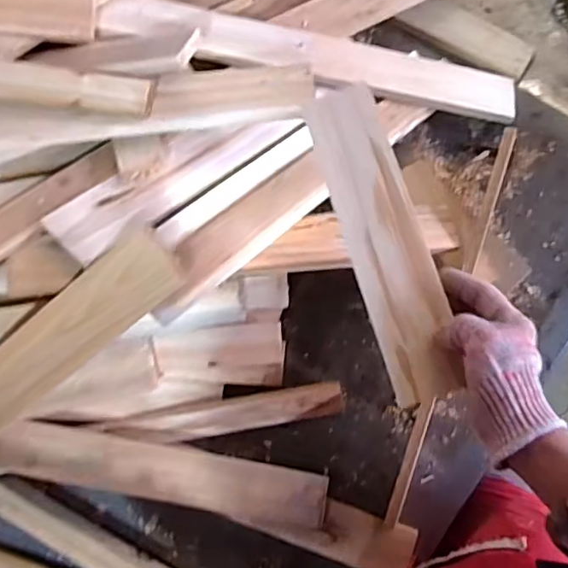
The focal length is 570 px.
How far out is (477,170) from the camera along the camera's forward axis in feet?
2.422

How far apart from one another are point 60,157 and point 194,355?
0.919 ft

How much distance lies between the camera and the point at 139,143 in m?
0.667

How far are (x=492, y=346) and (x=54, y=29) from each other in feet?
1.919

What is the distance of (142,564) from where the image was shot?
746 mm

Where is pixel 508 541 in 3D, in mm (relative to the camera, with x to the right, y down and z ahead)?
(224, 254, 531)

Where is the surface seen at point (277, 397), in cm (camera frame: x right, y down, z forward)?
(-0.1, 14.2, 71.7)

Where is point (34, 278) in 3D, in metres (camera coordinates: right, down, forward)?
(-0.252, -0.005, 0.647)

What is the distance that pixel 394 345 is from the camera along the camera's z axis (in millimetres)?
482

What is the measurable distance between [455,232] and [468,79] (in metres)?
0.230

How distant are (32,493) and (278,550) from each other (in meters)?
0.329

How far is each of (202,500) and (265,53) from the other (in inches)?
21.96

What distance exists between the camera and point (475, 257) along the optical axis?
0.661 meters

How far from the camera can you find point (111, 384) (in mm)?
709

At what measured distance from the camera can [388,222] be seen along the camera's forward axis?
0.506m

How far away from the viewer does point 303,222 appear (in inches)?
26.50

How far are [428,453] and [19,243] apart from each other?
20.33 inches

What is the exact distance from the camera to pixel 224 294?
2.238ft
